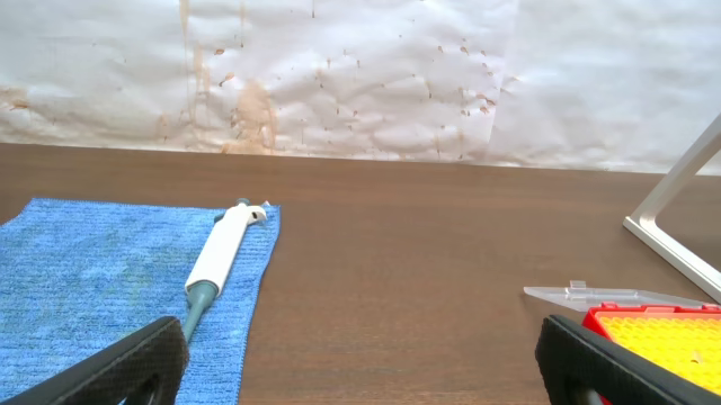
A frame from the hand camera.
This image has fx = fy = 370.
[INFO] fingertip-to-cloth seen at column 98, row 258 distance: 0.37 m
